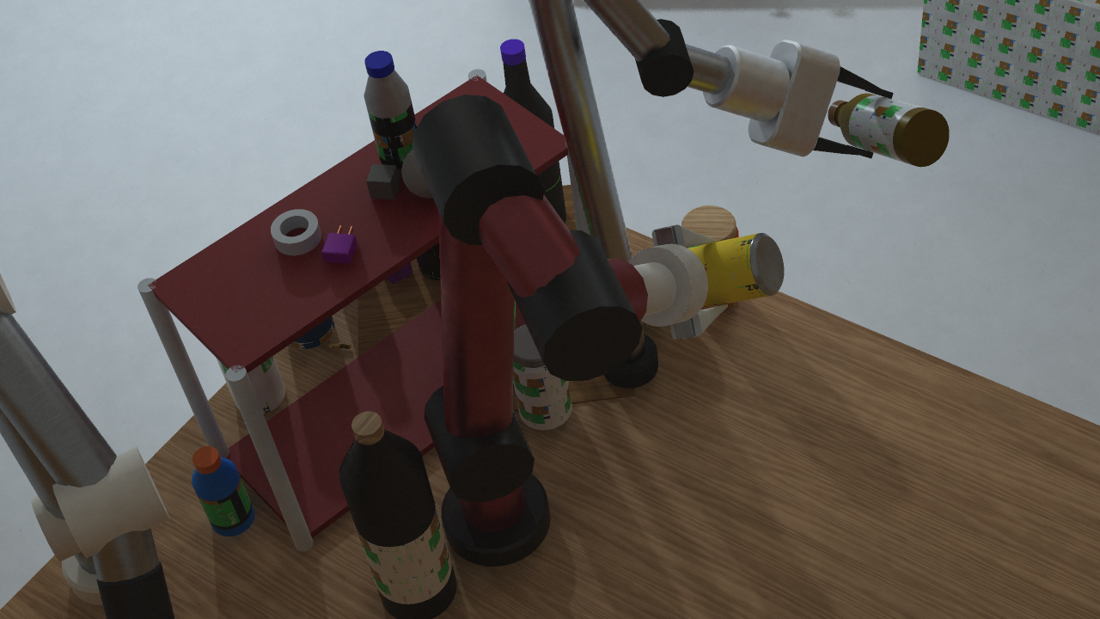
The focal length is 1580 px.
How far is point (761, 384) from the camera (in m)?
1.94
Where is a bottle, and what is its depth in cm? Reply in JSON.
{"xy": [892, 128], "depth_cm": 165.6}
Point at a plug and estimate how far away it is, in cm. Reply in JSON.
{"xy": [339, 247], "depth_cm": 169.2}
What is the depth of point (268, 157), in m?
3.53
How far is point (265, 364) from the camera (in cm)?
193.3
